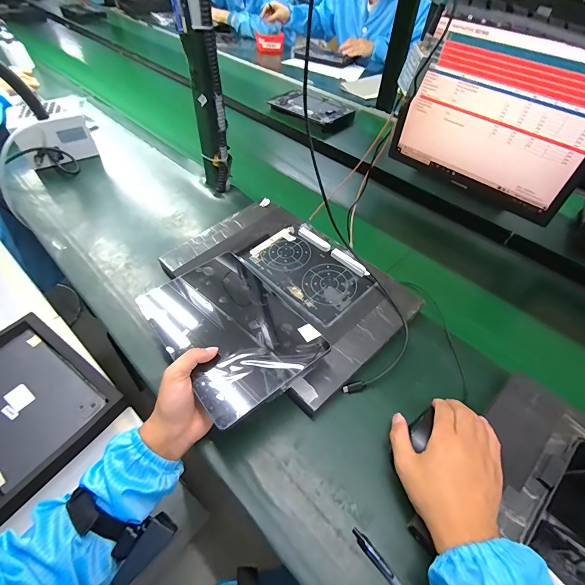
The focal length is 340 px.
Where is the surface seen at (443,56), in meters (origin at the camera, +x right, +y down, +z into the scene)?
(0.281, -0.440, 0.627)

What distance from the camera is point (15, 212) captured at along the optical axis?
0.711 m

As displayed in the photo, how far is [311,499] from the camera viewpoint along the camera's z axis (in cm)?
39.1

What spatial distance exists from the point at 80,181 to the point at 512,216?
102.8 cm

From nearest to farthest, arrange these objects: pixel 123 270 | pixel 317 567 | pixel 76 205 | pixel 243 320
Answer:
pixel 317 567 → pixel 243 320 → pixel 123 270 → pixel 76 205

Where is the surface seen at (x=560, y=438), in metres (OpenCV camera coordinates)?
(0.326, 0.178, 0.409)

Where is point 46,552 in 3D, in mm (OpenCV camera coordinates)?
(-239, 253, 327)

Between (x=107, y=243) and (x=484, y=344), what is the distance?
30.27 inches

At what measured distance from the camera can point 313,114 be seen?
3.434ft

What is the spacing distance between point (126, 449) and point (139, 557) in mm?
111

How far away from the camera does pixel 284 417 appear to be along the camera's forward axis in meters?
0.449

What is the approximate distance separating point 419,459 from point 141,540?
0.313m

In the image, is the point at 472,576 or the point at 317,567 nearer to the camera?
the point at 472,576

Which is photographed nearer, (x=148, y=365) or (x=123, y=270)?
(x=148, y=365)

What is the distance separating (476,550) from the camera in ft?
0.979

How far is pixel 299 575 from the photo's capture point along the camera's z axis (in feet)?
1.151

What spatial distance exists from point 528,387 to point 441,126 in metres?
0.524

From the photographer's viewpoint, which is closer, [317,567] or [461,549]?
[461,549]

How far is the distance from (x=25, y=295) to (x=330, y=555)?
96.7 centimetres

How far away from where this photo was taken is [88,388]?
56.9 cm

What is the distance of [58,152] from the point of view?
2.627ft

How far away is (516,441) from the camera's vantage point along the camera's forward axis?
411 mm

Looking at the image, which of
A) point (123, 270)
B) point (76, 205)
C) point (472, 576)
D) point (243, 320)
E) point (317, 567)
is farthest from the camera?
point (76, 205)
